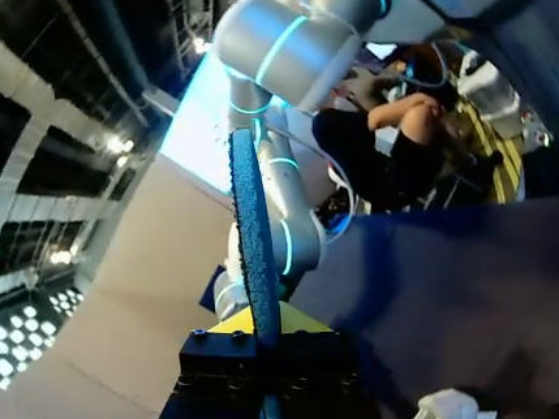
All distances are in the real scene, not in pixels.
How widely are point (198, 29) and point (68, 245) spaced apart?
709.3cm

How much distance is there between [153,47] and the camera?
5153 mm

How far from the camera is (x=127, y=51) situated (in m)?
4.57

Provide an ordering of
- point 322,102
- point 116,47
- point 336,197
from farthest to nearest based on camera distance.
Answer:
point 116,47 > point 336,197 > point 322,102

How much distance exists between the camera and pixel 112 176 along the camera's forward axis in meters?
6.66

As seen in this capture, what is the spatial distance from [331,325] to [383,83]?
1732 millimetres

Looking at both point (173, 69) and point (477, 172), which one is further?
point (173, 69)

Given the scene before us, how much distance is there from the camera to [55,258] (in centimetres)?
576.3

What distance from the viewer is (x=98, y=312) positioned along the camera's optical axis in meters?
2.06

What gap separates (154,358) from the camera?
6.892 ft

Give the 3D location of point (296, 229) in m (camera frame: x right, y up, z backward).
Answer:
(0.031, -0.037, -0.509)

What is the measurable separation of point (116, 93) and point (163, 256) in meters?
5.01

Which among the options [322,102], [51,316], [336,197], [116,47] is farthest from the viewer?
[51,316]

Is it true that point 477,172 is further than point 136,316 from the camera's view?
No

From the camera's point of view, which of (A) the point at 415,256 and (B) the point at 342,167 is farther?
(B) the point at 342,167

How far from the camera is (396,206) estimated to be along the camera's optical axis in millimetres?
1401

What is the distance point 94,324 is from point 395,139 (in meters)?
2.77

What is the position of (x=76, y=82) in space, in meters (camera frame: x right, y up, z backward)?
(-3.949, 2.420, -3.847)

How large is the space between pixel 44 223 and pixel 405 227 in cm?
730.4

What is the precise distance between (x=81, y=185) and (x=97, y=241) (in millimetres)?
1969

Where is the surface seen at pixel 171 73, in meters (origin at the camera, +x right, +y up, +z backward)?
(-2.964, 3.709, -6.481)

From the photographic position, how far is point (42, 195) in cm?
429.1

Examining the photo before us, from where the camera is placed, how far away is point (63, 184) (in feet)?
16.03
